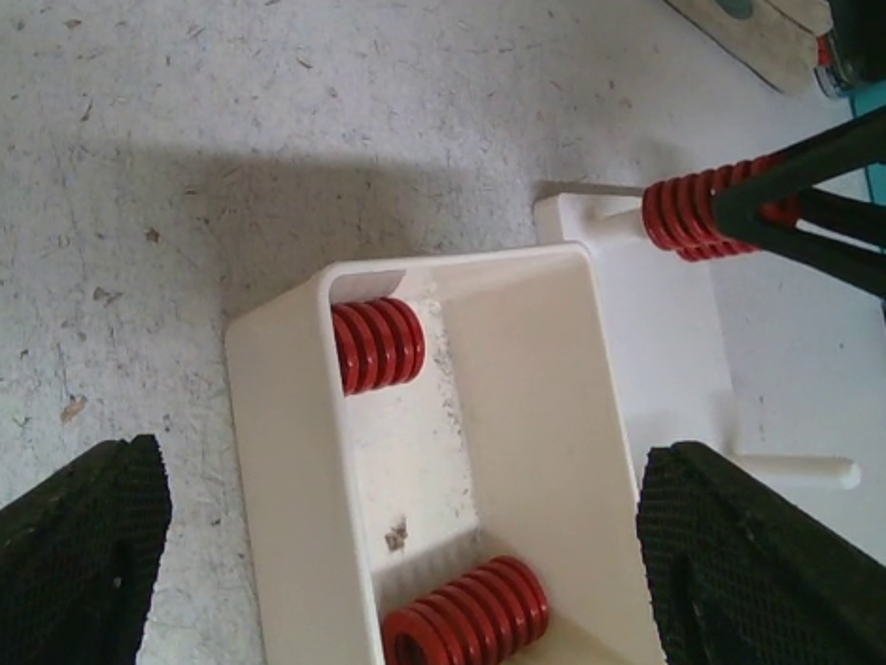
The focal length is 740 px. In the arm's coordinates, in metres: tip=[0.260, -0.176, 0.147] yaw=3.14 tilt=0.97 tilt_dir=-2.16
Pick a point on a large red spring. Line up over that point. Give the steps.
Large red spring: at (480, 618)
Where the gripper would land: (92, 474)
Gap right in the picture ~ 0.117 m
Gap up in the picture ~ -0.046 m
Picture right, in the arm's axes = (cos(yaw), sin(yaw)) = (cos(3.14), sin(3.14)) = (-1.000, 0.002)
Picture up, in the arm's axes = (-sin(yaw), cos(yaw)) = (-0.002, -1.000)
Move = gap right * picture right + gap up * picture up = 0.117 * (-1.000, 0.002) + (-0.046) * (-0.002, -1.000) = (-0.117, 0.046) m
Goal = tip + move = (0.260, -0.176) + (-0.117, 0.046) = (0.143, -0.130) m
Distance to move = sqrt((-0.117)**2 + 0.046**2) = 0.126 m
Lined up to begin with (within 0.02 m)? 0.126 >= 0.02, so no
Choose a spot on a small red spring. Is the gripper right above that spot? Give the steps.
Small red spring: at (679, 206)
Where the gripper would land: (92, 474)
Gap right in the picture ~ 0.184 m
Gap up in the picture ~ 0.095 m
Picture right, in the arm's axes = (cos(yaw), sin(yaw)) = (cos(3.14), sin(3.14)) = (-1.000, 0.002)
Picture up, in the arm's axes = (-sin(yaw), cos(yaw)) = (-0.002, -1.000)
Move = gap right * picture right + gap up * picture up = 0.184 * (-1.000, 0.002) + 0.095 * (-0.002, -1.000) = (-0.184, -0.095) m
Goal = tip + move = (0.260, -0.176) + (-0.184, -0.095) = (0.076, -0.271) m
Distance to move = sqrt((-0.184)**2 + (-0.095)**2) = 0.207 m
Lined up (within 0.02 m)? 0.207 >= 0.02, so no
